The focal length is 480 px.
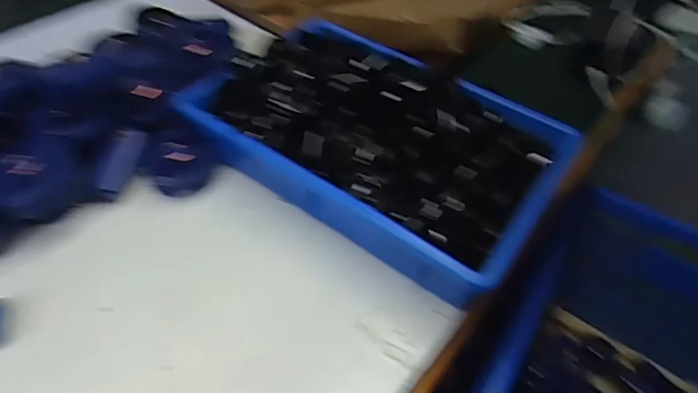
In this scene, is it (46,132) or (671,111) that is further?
(671,111)

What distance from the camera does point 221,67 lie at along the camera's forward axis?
654 mm

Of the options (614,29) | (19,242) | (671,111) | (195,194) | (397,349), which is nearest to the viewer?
(397,349)

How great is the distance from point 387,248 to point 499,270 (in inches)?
4.68

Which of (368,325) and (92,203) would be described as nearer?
(368,325)

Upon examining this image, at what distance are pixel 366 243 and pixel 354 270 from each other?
0.110ft

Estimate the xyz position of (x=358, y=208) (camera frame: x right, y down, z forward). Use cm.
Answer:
(1.0, 1.3, 51.9)

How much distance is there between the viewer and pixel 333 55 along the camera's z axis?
0.643 meters

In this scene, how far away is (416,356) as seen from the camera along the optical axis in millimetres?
465

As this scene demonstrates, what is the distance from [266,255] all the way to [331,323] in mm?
120

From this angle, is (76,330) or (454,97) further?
(454,97)

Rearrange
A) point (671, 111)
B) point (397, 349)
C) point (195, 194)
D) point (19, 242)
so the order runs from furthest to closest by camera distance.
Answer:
point (671, 111)
point (195, 194)
point (19, 242)
point (397, 349)

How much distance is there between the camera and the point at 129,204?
584 mm

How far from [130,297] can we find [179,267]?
2.45 inches

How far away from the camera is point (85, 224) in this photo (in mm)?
559

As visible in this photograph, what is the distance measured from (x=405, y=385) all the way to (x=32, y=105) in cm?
49.8

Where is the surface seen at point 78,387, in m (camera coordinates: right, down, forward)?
(-0.278, 0.197, 0.492)

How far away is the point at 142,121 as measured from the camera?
0.591m

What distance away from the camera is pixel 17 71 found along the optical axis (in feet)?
1.756

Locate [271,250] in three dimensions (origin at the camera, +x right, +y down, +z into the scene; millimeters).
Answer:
(-95, 66, 583)

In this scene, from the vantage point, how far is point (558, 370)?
105.1 cm

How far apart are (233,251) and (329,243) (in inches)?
4.79

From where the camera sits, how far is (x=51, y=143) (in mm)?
540
